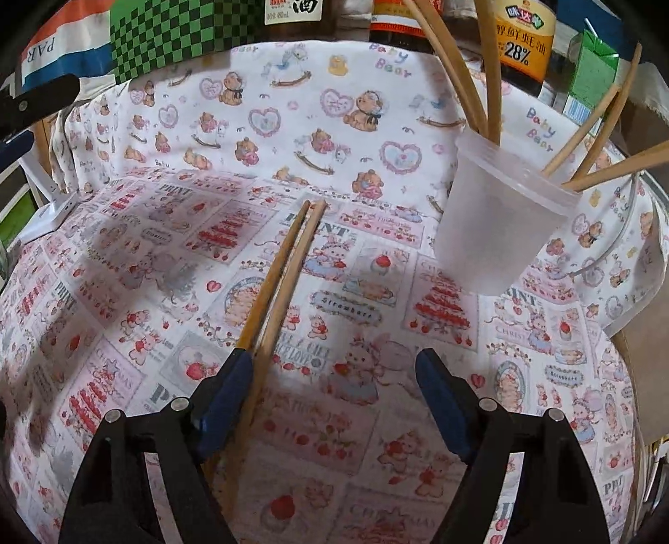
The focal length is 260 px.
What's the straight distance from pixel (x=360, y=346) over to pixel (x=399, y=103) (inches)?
7.2 in
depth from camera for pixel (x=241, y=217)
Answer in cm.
20.8 cm
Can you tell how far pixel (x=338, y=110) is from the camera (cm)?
18.7 cm
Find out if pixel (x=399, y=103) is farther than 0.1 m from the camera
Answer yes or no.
yes
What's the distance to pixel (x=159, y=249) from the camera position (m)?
0.175 m
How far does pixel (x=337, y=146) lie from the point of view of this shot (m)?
0.214 m
